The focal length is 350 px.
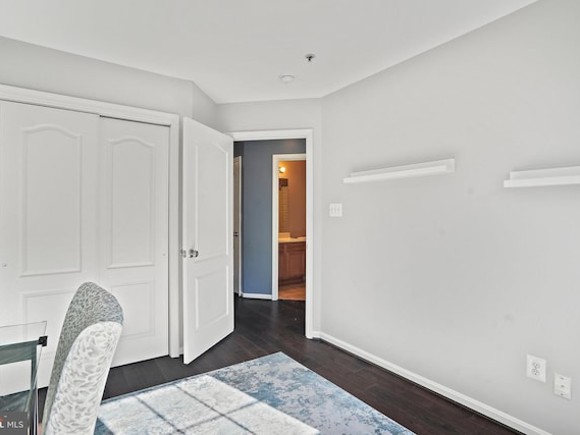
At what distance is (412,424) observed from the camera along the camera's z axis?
2.09m

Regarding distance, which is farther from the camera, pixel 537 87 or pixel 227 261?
pixel 227 261

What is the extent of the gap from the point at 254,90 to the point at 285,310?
109 inches

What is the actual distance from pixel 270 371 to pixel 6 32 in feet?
9.88

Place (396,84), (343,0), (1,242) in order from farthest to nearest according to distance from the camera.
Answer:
1. (396,84)
2. (1,242)
3. (343,0)

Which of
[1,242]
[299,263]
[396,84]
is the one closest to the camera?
[1,242]

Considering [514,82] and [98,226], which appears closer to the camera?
[514,82]

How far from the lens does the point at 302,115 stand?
3.54 meters

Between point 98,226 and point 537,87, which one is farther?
point 98,226

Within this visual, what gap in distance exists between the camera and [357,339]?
3141 millimetres

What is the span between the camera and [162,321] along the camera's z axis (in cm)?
301

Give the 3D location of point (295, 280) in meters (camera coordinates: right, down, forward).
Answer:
(0.09, 1.10, 6.07)

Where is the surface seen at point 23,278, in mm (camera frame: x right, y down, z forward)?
(-1839, 423, 2375)

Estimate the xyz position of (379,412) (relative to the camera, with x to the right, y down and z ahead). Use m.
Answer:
(0.57, 1.23, 2.21)

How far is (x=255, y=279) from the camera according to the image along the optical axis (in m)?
5.22

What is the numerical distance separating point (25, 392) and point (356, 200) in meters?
2.60

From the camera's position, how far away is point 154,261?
2.96 m

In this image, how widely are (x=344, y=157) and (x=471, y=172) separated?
1.22 m

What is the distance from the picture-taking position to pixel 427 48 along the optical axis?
8.22ft

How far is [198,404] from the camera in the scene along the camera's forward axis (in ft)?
7.42

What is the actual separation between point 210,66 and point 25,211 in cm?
172

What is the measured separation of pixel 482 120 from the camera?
222cm

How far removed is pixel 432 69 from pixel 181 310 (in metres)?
2.78
